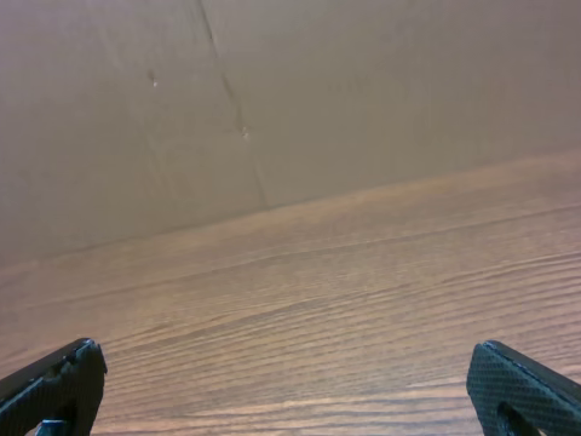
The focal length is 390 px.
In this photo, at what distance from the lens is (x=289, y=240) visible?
0.536m

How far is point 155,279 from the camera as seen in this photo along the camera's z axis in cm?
53.7

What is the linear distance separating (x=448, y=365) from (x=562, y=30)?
474 mm

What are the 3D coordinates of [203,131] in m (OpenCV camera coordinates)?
(-0.130, -0.130, 0.587)

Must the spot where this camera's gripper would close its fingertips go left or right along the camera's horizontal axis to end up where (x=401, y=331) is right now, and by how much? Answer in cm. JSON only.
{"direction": "right", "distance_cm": 9.7}

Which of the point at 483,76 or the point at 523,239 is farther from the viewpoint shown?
the point at 483,76

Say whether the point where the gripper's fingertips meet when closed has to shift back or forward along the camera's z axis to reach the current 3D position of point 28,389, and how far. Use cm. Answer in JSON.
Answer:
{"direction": "back", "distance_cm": 2.7}

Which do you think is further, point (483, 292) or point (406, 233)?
point (406, 233)

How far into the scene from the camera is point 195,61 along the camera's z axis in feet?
1.768

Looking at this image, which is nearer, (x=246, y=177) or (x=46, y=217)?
(x=246, y=177)

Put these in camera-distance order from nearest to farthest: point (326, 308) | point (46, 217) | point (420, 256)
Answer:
1. point (326, 308)
2. point (420, 256)
3. point (46, 217)

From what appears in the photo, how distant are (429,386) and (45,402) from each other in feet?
0.898

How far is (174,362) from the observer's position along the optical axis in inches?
14.90

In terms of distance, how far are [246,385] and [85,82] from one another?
0.479 m

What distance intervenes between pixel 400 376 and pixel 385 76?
1.315ft

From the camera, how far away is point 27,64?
545mm

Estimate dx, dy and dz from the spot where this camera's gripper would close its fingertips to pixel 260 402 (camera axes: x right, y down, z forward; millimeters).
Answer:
(-22, 112, 216)

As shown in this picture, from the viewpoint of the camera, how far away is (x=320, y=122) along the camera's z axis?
0.577m

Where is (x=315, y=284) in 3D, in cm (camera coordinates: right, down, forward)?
(2.7, 7.2, 43.3)

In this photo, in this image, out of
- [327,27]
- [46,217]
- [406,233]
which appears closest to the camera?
[406,233]

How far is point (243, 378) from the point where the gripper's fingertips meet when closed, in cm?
26.9

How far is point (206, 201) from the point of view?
0.645m

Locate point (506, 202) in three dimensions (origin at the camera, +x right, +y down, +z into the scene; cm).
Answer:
(26.5, -1.9, 48.2)

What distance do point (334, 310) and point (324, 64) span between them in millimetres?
337

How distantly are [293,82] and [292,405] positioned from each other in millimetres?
416

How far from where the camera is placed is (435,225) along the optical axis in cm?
47.5

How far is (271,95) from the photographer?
22.00 inches
